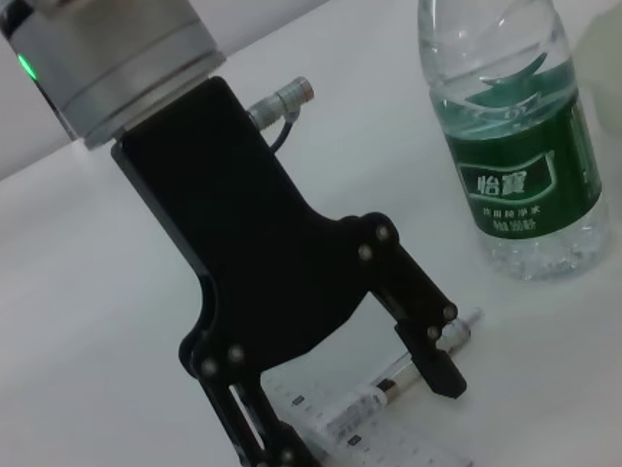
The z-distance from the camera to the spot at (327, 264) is 30 centimeters.
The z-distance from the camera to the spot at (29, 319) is 58 centimeters.
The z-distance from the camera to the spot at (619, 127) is 40 centimeters.
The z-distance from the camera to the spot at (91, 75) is 27 centimeters.
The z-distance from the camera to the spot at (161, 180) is 28 centimeters.
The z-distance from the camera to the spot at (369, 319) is 44 centimeters.
